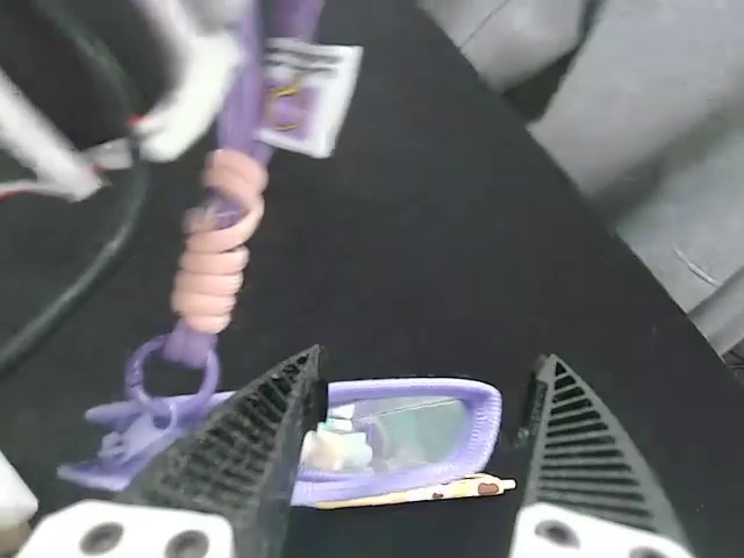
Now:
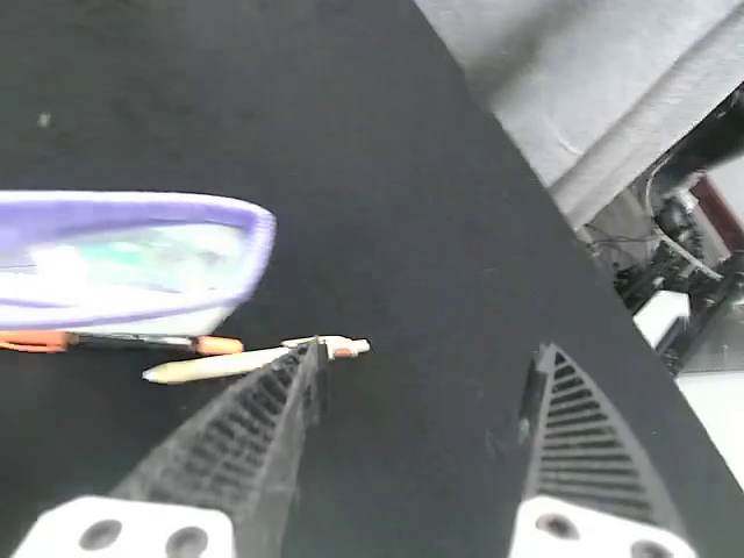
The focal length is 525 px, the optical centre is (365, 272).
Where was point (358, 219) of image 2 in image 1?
[492, 352]
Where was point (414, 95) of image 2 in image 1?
[542, 231]
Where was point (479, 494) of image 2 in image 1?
out of view
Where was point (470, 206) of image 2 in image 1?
[606, 339]
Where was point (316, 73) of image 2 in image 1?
[449, 215]
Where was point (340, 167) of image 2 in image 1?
[473, 301]
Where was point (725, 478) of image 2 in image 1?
out of view
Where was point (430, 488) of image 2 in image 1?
out of view
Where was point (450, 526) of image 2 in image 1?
out of view
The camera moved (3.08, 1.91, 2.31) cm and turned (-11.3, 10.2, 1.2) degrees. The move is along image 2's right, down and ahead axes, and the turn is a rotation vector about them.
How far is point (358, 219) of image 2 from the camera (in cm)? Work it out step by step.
Match in image 1: (492, 352)
Lens distortion: small
Corrected for the turn = (492, 352) rotated by (11.3, -10.2, -1.2) degrees = (396, 245)
Parallax in x = 396 − 358 = 38 px
Pixels from centre = 396 − 365 = 31 px
Depth = (focal length × move right − pixels from centre × move ahead) / parallax = (525 × 3.08 − 31 × 2.31) / 38 = (1617 − 71.61) / 38 = 1545.39 / 38 = 40.7 cm
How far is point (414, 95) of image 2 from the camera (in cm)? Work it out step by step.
Match in image 1: (542, 231)
Lens distortion: small
Corrected for the turn = (542, 231) rotated by (11.3, -10.2, -1.2) degrees = (445, 125)
Parallax in x = 445 − 414 = 31 px
Pixels from centre = 445 − 365 = 80 px
Depth = (focal length × move right − pixels from centre × move ahead) / parallax = (525 × 3.08 − 80 × 2.31) / 31 = (1617 − 184.8) / 31 = 1432.2 / 31 = 46.2 cm
